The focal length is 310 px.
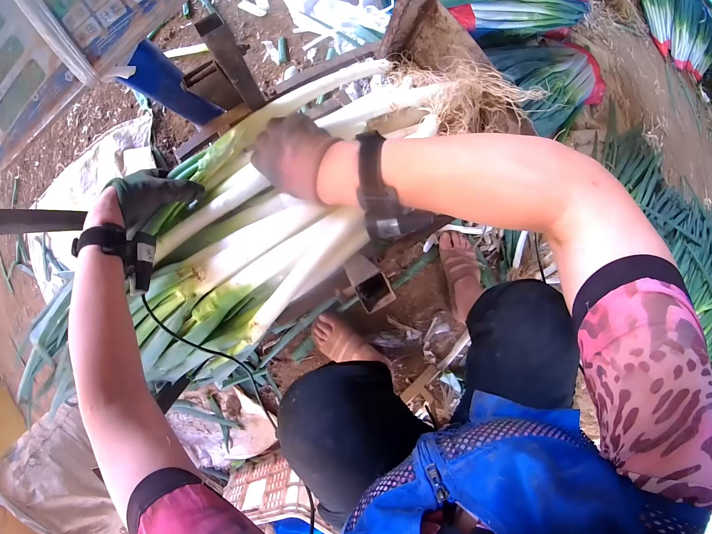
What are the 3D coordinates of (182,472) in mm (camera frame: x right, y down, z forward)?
(-116, 140, 146)

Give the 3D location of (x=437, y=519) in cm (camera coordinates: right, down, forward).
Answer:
(6.5, 19.0, 16.5)

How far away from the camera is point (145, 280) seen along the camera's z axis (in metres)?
0.277

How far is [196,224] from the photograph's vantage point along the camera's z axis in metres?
0.336

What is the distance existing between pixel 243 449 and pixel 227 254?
708mm

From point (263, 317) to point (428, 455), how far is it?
235mm

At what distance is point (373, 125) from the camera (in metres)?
0.402

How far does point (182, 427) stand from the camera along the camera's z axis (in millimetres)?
770

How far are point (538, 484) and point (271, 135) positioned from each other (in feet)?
1.300

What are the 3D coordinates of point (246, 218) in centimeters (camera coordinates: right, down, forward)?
(-13.9, -6.3, 37.0)

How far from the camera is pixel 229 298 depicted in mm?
343

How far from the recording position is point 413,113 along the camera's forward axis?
402mm

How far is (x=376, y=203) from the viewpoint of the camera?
0.263m

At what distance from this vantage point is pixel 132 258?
26.5cm

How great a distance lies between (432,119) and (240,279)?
31.1 centimetres

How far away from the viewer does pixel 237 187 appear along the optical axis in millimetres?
365
